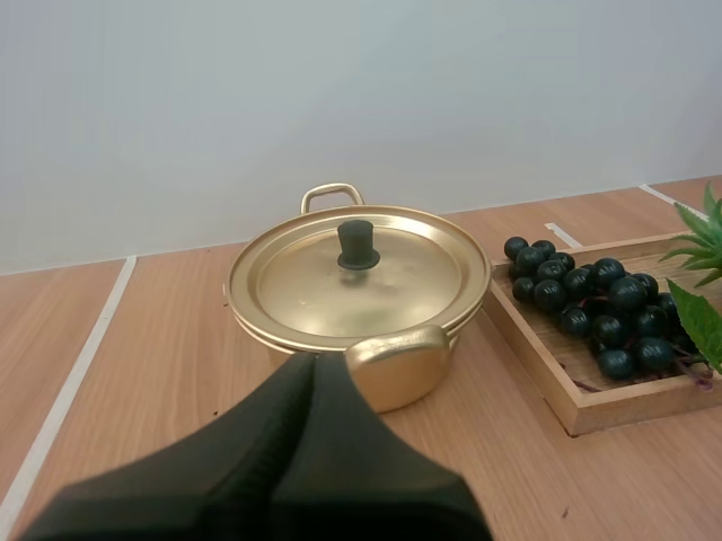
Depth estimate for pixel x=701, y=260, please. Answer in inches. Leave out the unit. 13.7
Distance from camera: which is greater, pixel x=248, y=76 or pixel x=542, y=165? pixel x=542, y=165
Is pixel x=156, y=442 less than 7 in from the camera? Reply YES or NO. NO.
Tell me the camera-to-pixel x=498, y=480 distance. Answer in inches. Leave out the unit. 9.3
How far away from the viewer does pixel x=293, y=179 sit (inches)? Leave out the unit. 18.2
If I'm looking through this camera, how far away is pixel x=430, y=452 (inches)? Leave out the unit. 9.9
